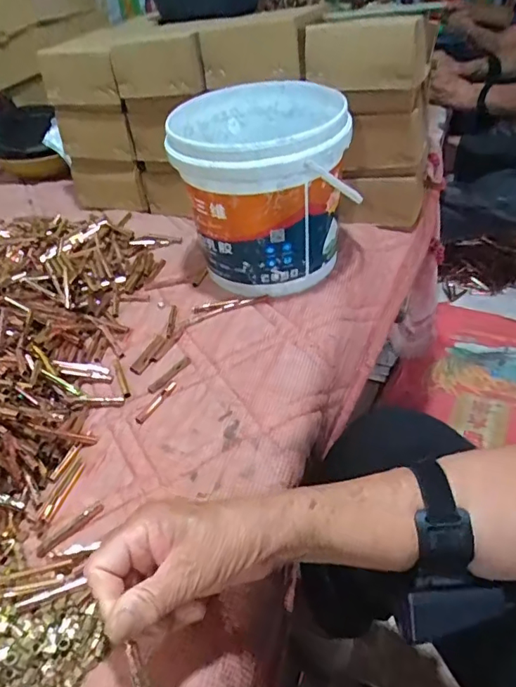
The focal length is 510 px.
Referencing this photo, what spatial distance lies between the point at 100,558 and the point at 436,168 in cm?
95.3

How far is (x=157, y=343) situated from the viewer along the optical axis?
0.582 m

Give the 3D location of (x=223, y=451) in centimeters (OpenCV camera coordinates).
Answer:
(-3.2, 9.8, 46.4)

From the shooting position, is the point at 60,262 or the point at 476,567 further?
the point at 60,262

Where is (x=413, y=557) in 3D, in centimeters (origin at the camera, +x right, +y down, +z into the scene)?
(10.4, 14.3, 34.1)

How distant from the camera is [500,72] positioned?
4.338 feet

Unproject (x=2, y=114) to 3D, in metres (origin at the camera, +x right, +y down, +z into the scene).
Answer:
(-0.540, -0.485, 1.080)

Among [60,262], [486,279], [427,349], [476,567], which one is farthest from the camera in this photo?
[486,279]

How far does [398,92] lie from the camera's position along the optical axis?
631mm

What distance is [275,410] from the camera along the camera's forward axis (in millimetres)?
492

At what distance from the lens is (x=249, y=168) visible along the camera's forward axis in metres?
0.516

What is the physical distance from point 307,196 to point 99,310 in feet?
0.964

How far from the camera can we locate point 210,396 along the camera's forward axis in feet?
1.708

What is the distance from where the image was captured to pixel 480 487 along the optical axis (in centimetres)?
34.5

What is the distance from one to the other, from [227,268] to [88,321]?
0.179m

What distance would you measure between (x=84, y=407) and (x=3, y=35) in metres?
0.844

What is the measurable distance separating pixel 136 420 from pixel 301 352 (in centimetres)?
18.5

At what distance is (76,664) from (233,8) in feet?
2.794

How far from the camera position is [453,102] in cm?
121.0

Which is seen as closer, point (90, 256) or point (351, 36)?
point (351, 36)

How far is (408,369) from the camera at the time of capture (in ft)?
3.809

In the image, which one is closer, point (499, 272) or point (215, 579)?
point (215, 579)

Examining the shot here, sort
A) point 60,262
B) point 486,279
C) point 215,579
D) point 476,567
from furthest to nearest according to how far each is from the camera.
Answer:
1. point 486,279
2. point 60,262
3. point 476,567
4. point 215,579
